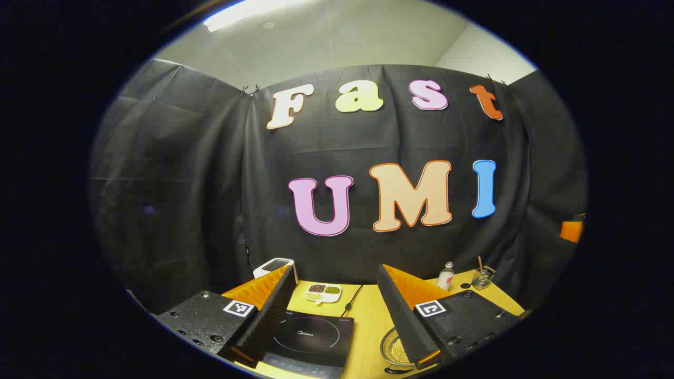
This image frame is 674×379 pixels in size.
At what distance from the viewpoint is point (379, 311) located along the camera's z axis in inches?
19.45

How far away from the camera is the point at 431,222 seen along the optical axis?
61.4cm

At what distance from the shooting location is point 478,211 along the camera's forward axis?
23.04 inches

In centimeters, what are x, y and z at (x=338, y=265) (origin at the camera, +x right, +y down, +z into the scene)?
(-0.1, 38.6, 72.1)

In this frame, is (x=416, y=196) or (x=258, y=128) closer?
(x=416, y=196)

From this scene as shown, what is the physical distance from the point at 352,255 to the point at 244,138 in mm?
949

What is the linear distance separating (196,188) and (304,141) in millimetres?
592

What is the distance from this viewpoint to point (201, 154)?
1.974ft

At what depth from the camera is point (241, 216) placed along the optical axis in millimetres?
856

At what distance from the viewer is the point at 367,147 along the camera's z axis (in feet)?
2.21

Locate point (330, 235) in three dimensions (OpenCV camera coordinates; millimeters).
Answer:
(-33, 218, 723)

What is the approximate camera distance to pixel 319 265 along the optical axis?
2.429 ft

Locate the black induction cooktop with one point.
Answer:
(310,339)

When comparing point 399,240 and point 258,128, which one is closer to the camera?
point 399,240

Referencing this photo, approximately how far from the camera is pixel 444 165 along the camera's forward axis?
0.60 meters

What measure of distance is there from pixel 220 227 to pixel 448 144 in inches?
47.48

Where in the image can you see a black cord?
(349, 305)

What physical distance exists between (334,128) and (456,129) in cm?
58.4

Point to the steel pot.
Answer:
(395,350)

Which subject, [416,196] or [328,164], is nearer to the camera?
[416,196]
